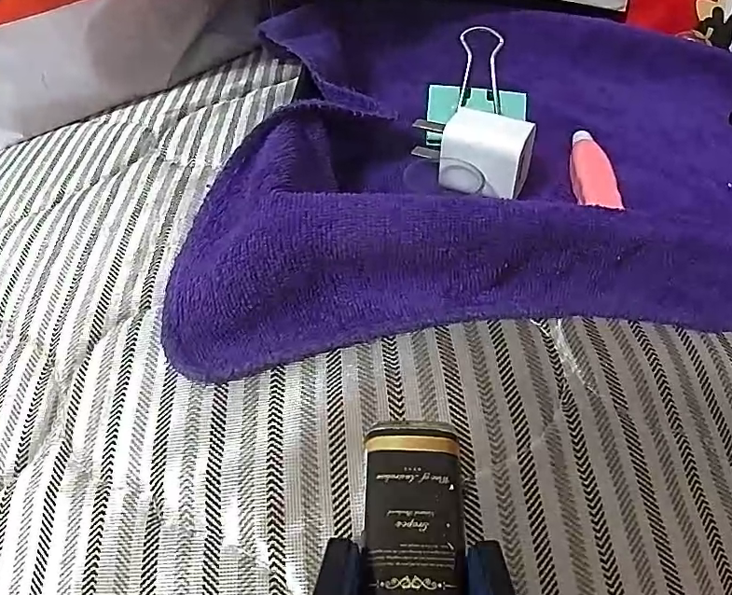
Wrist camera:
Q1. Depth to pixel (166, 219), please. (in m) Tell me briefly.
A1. 0.214 meters.

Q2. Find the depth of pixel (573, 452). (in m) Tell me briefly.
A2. Pixel (573, 452) sits about 0.137 meters away.

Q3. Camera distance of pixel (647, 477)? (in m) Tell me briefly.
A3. About 0.131 meters.

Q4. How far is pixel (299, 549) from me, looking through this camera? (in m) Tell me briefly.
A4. About 0.121 meters.

